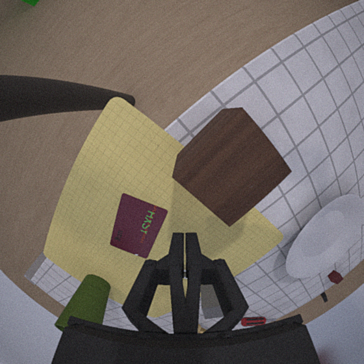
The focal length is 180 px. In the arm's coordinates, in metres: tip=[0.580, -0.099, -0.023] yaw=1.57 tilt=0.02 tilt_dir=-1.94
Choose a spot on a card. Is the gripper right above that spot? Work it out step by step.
Card: pixel (136, 225)
Going straight down, the gripper lands at: (185, 205)
Gap right in the image ≈ -0.057 m
Gap up in the image ≈ -0.028 m
Image right, in the arm's axes = (cos(yaw), sin(yaw)) = (cos(1.57), sin(1.57)) = (0.001, 1.000)
Image up, in the arm's axes = (-sin(yaw), cos(yaw)) = (-1.000, 0.001)
Move = gap right × image right + gap up × image up = -0.057 × (0.001, 1.000) + (-0.028) × (-1.000, 0.001) = (0.028, -0.057) m
Target = tip + move = (0.580, -0.099) + (0.028, -0.057) = (0.608, -0.156) m
Length of the move = √(0.028² + (-0.057)²) = 0.064 m
Lined up (within 0.02 m)? 0.064 ≥ 0.02, so no
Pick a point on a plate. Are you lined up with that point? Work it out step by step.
Plate: pixel (325, 237)
Going straight down, the gripper lands at: (185, 205)
Gap right in the image ≈ 0.222 m
Gap up in the image ≈ -0.065 m
Image right, in the arm's axes = (cos(yaw), sin(yaw)) = (cos(1.57), sin(1.57)) = (0.001, 1.000)
Image up, in the arm's axes = (-sin(yaw), cos(yaw)) = (-1.000, 0.001)
Move = gap right × image right + gap up × image up = 0.222 × (0.001, 1.000) + (-0.065) × (-1.000, 0.001) = (0.065, 0.222) m
Target = tip + move = (0.580, -0.099) + (0.065, 0.222) = (0.645, 0.123) m
Length of the move = √(0.065² + 0.222²) = 0.231 m
Lined up (within 0.02 m)? 0.231 ≥ 0.02, so no
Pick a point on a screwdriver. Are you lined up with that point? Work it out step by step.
Screwdriver: pixel (255, 321)
Going straight down, the gripper lands at: (185, 205)
Gap right in the image ≈ 0.159 m
Gap up in the image ≈ -0.304 m
Image right, in the arm's axes = (cos(yaw), sin(yaw)) = (cos(1.57), sin(1.57)) = (0.001, 1.000)
Image up, in the arm's axes = (-sin(yaw), cos(yaw)) = (-1.000, 0.001)
Move = gap right × image right + gap up × image up = 0.159 × (0.001, 1.000) + (-0.304) × (-1.000, 0.001) = (0.304, 0.159) m
Target = tip + move = (0.580, -0.099) + (0.304, 0.159) = (0.884, 0.060) m
Length of the move = √(0.304² + 0.159²) = 0.343 m
Lined up (within 0.02 m)? 0.343 ≥ 0.02, so no
